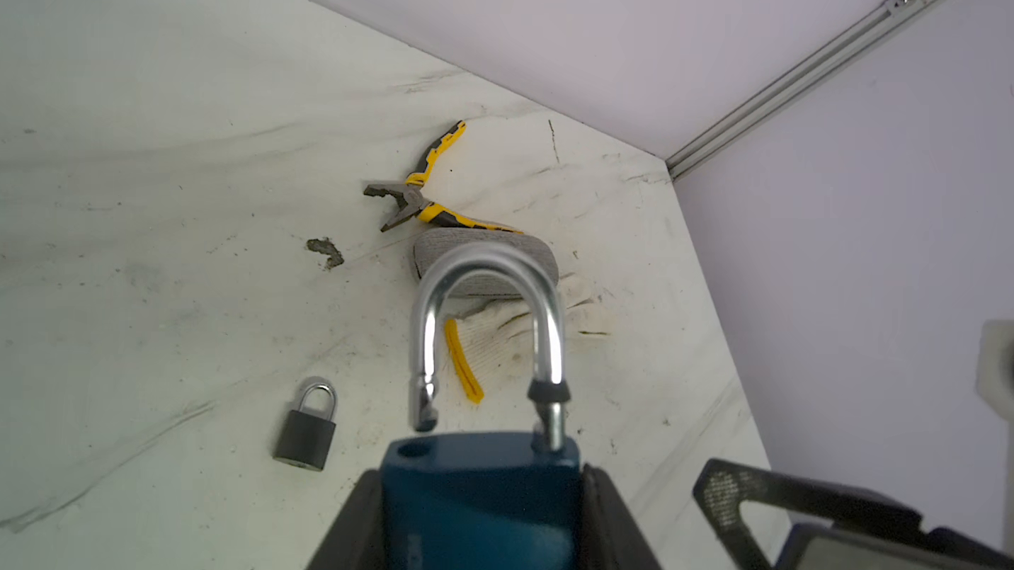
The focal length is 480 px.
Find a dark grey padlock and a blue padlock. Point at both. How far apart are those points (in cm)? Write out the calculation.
Dark grey padlock: at (307, 434), depth ≈ 31.2 cm
Blue padlock: at (481, 493), depth ≈ 8.5 cm
Gap across the image ≈ 14.2 cm
Depth gap = 31.2 − 8.5 = 22.7 cm
Total distance = √(gap across the image² + depth gap²) = √(14.2² + 22.7²) = 26.8 cm
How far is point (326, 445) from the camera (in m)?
0.317
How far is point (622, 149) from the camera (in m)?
0.762
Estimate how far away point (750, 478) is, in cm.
16.5
